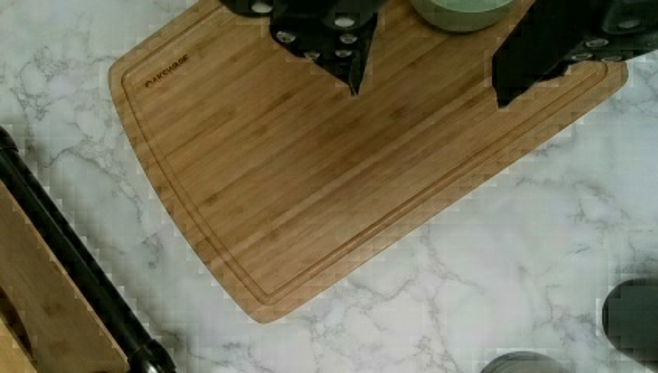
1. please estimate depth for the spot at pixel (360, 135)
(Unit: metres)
0.437 metres
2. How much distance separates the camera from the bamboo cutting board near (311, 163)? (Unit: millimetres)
438 millimetres
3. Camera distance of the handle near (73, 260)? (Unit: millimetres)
372 millimetres
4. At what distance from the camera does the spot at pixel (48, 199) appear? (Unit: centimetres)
38.7 centimetres
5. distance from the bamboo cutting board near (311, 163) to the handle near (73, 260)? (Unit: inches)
8.1 inches
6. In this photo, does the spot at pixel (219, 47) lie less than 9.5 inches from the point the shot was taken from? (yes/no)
no
